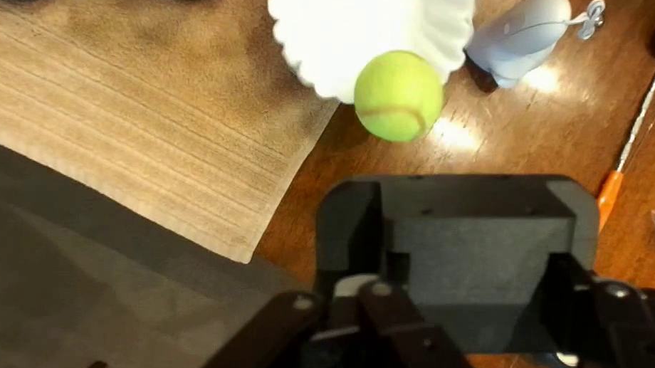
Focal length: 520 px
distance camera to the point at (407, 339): 0.096 meters.
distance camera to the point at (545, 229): 0.140 meters.
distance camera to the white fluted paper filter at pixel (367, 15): 0.401 meters.
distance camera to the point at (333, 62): 0.403 meters.
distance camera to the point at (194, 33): 0.477 meters.
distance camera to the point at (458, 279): 0.144 meters.
